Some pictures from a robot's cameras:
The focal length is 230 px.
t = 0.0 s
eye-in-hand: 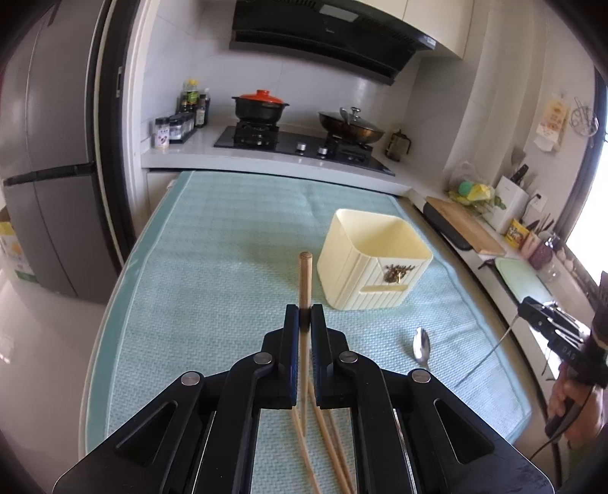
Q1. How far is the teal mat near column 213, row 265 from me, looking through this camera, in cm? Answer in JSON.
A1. {"answer_cm": 39.7}

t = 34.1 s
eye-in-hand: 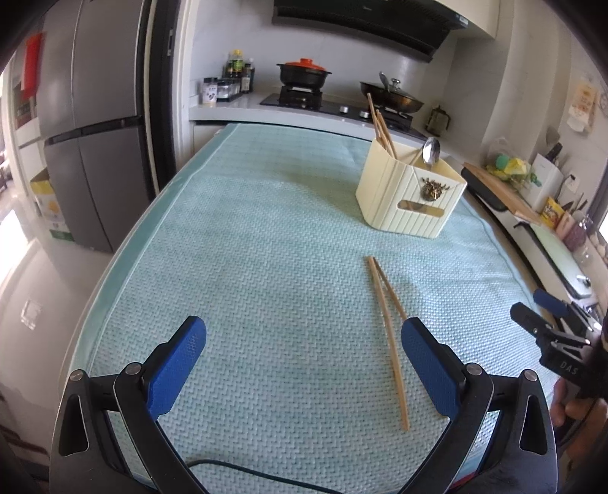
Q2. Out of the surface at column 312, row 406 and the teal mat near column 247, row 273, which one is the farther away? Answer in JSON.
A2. {"answer": "teal mat near column 247, row 273"}

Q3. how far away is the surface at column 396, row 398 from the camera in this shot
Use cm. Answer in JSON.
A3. {"answer_cm": 18.4}

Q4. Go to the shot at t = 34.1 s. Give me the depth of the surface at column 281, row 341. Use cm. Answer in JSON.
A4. {"answer_cm": 21.8}

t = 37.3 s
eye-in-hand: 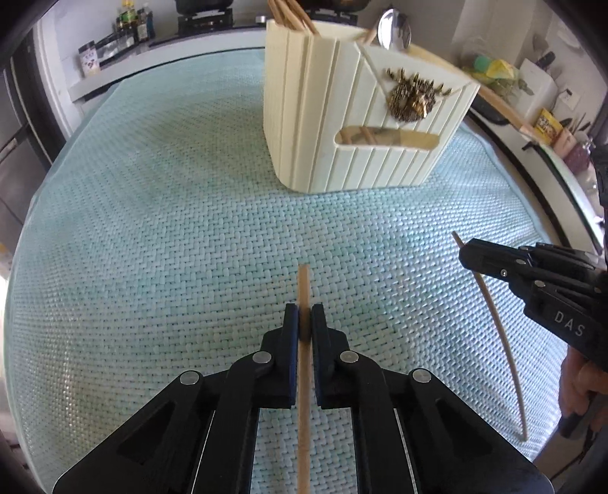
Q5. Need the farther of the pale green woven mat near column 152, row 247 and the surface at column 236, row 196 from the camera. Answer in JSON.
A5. {"answer": "surface at column 236, row 196"}

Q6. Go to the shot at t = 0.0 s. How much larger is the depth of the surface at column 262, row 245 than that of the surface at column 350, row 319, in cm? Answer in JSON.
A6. {"answer_cm": 9.9}

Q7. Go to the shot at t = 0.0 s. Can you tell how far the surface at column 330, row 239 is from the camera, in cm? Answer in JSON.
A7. {"answer_cm": 39.2}

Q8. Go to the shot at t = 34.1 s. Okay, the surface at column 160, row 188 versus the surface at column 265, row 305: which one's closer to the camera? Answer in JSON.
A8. {"answer": "surface at column 265, row 305"}

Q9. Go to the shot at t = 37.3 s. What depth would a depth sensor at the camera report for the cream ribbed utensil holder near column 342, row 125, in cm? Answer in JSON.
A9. {"answer_cm": 14.7}

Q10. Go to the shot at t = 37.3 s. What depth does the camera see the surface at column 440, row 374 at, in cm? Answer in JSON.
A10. {"answer_cm": 12.8}

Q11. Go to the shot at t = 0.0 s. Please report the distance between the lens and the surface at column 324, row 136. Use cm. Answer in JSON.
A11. {"answer_cm": 120.9}

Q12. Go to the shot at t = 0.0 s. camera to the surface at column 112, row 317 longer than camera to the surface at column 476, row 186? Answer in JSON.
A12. {"answer": false}

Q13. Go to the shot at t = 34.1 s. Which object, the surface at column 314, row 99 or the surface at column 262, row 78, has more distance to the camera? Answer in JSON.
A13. {"answer": "surface at column 262, row 78"}

